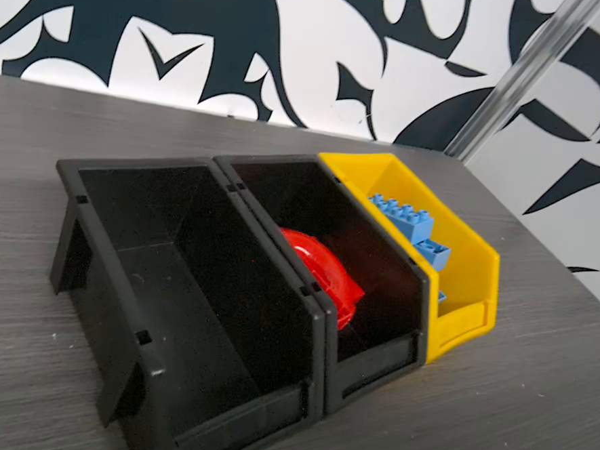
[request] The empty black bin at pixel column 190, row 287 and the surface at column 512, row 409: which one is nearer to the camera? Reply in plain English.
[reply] The empty black bin at pixel column 190, row 287 is closer to the camera.
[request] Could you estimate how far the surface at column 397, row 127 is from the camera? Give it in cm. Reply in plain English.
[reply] It's roughly 83.5 centimetres from the lens.
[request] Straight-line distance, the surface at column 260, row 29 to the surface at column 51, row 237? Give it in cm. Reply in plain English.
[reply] The distance is about 38.8 centimetres.
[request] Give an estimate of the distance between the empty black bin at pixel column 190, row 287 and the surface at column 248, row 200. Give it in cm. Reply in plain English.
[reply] Roughly 7.9 centimetres.
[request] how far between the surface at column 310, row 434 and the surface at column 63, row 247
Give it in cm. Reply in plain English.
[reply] Just about 20.0 centimetres.
